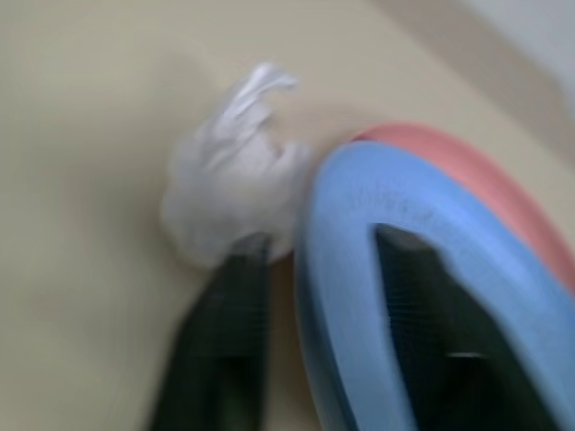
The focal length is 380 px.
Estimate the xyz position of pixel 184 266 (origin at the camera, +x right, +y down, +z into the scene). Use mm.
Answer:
(-36, 18, 132)

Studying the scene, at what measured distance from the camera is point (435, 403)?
0.068m

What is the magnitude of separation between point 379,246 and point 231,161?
61 millimetres

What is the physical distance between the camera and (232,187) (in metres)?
0.126

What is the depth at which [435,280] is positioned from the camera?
0.074 meters

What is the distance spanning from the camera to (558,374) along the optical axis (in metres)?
0.195

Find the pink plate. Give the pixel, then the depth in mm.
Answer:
[496, 183], 246 mm

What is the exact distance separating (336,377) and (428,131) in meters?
0.183

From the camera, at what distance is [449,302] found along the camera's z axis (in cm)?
6.9

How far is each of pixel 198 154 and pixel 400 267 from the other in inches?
3.03

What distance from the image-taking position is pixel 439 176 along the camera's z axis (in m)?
0.212

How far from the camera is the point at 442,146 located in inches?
9.13

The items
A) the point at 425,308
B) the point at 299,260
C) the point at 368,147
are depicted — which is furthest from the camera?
the point at 368,147

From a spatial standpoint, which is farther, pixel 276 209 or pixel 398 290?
pixel 276 209

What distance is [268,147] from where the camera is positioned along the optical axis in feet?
0.438

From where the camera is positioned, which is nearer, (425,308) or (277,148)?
(425,308)

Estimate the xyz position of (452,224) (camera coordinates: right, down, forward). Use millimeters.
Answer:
(89, 5, 205)
